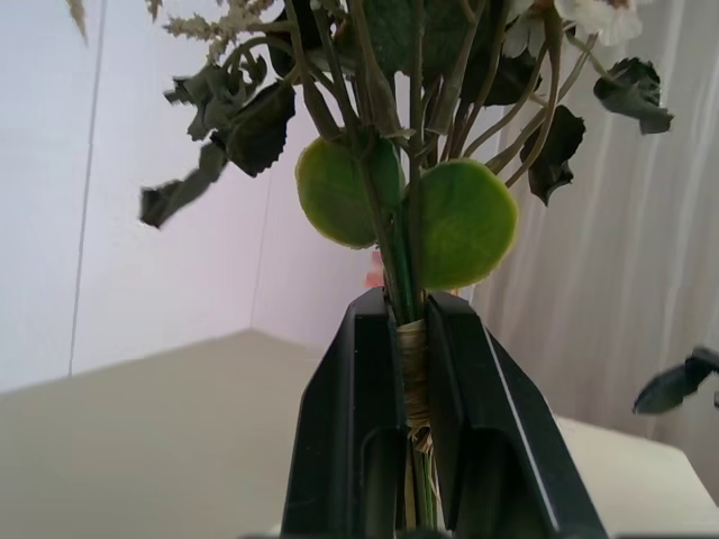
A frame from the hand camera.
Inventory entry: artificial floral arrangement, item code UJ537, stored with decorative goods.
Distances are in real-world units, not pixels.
Question: Distance, pixel (407, 21) to pixel (318, 63)?
Answer: Approximately 0.020 metres.

Question: What is the distance between the bound stems located at (415, 356) and pixel (111, 124), measured point to point?
Answer: My estimate is 0.660 metres.

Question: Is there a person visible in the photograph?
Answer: No

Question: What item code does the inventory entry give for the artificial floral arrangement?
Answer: The item code given for the artificial floral arrangement is UJ537.

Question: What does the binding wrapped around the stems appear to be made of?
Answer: Twine or raffia

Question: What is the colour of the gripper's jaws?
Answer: Black

Question: Could you estimate how far pixel (501, 350) is from the camera?
Answer: Depth: 0.073 metres.

